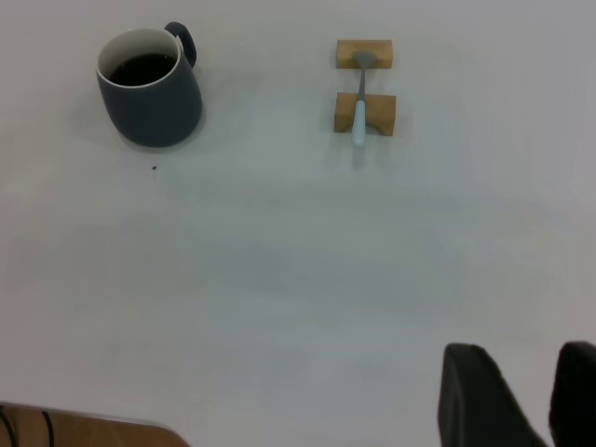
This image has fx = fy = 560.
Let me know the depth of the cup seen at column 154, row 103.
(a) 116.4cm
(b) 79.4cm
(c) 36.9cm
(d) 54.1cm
d

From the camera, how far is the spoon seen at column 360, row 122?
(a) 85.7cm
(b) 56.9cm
b

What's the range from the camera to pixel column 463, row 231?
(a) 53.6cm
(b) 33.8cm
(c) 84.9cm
a

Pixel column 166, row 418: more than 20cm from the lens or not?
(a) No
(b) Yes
b

